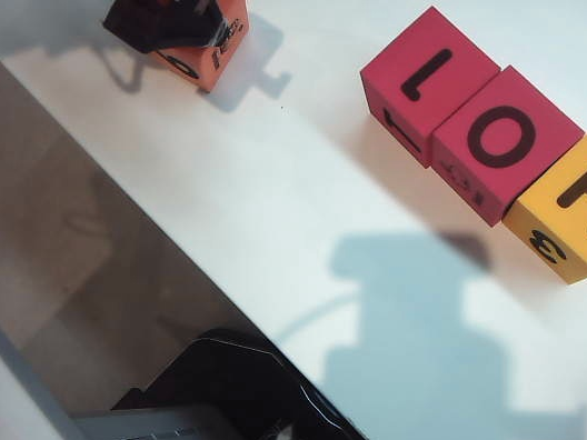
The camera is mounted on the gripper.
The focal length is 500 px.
The span of the crimson block at (x=496, y=145) from edge to edge is 0.065 m.
The distance between the lens and the crimson block at (x=496, y=145) is 0.242 m.
